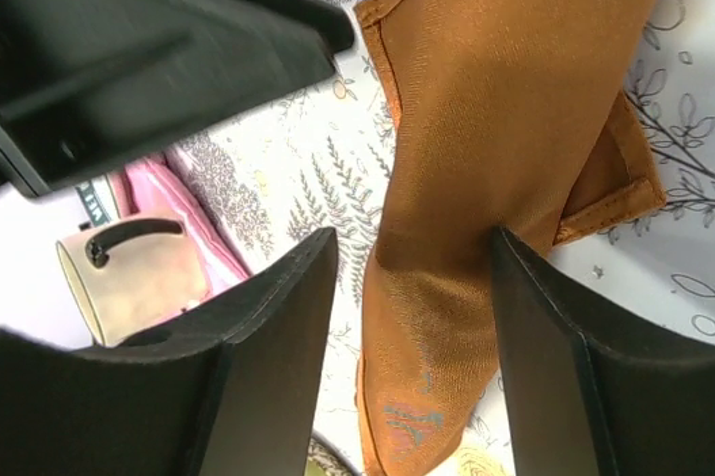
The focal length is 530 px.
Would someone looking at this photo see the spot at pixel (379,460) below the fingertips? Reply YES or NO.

YES

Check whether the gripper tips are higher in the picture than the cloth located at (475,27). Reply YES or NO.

NO

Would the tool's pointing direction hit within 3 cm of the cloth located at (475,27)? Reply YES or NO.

NO

